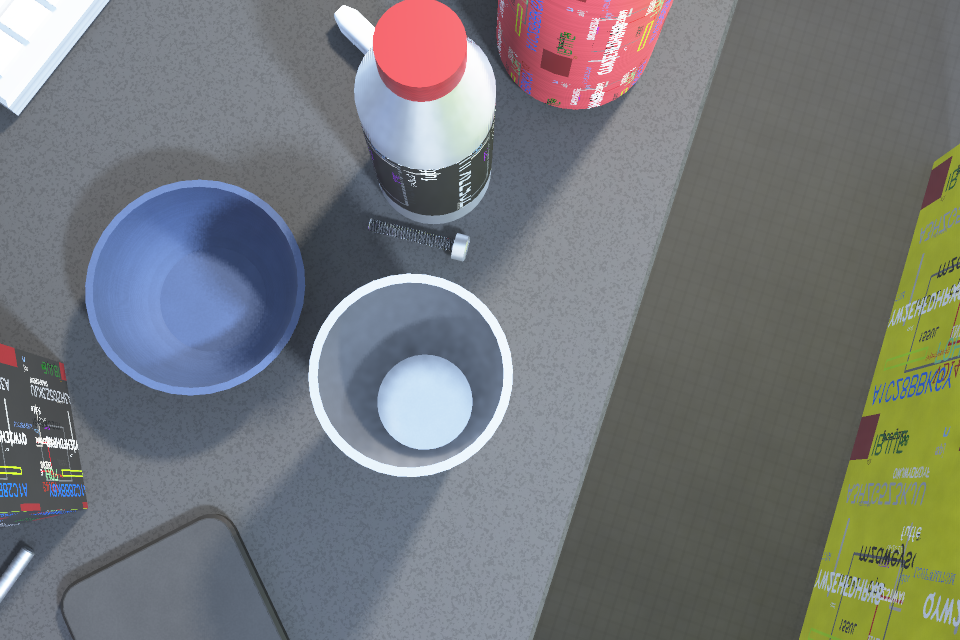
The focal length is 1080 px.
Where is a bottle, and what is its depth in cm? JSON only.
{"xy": [427, 112], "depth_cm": 36.3}
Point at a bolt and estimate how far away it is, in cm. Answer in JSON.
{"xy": [423, 238], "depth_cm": 46.6}
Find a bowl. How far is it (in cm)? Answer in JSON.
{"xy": [195, 287], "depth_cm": 46.6}
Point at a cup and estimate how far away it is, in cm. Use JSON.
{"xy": [410, 375], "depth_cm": 46.0}
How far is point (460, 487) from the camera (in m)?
0.46
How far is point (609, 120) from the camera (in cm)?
48.3
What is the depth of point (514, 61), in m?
0.46
